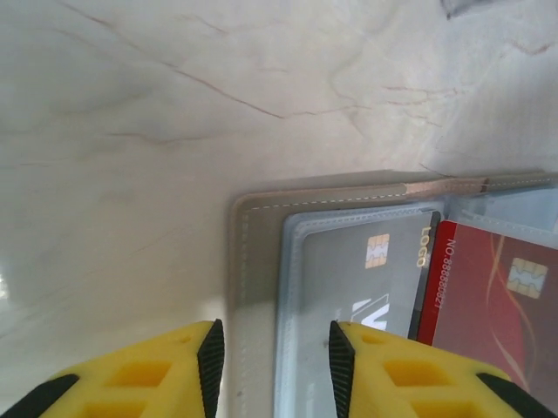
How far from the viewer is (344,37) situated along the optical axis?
0.307 ft

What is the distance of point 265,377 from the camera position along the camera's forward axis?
0.121 m

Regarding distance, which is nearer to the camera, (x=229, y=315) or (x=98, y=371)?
(x=98, y=371)

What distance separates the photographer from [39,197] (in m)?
0.075

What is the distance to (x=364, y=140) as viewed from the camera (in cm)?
10.7

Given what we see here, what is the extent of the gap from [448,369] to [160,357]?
5.6 cm

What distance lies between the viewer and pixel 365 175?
4.39 inches

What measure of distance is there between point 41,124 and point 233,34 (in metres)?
0.047

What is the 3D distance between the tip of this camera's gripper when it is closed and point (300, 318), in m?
0.026

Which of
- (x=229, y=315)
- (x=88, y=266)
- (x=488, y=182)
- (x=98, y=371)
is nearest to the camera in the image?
(x=98, y=371)

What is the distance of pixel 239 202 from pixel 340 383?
0.172 ft

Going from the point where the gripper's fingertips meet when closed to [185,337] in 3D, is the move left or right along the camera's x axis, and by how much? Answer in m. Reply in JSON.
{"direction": "left", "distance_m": 0.021}

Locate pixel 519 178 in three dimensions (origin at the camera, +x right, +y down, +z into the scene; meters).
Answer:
(0.106, -0.014, 0.147)

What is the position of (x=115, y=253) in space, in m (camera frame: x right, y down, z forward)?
(-0.040, 0.011, 0.086)

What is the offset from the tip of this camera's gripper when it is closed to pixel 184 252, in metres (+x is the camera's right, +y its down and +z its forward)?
(-0.025, -0.023, 0.001)

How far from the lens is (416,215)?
12.7 cm

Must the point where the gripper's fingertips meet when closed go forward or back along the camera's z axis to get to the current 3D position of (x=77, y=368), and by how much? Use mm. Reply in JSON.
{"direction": "back", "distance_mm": 29}

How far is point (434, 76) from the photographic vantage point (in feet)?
0.365

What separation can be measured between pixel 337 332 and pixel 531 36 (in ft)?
0.423

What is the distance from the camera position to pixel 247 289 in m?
0.106

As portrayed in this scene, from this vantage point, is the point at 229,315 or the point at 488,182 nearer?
the point at 229,315

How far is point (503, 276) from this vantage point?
0.117 meters

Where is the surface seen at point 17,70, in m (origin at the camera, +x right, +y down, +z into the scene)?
(-0.051, -0.028, 0.067)

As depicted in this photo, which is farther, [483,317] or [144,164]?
[483,317]

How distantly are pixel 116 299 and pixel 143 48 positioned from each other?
6.2 centimetres

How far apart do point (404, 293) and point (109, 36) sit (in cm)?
12.9

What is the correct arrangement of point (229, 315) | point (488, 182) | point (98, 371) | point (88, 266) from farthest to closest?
point (488, 182) → point (229, 315) → point (88, 266) → point (98, 371)
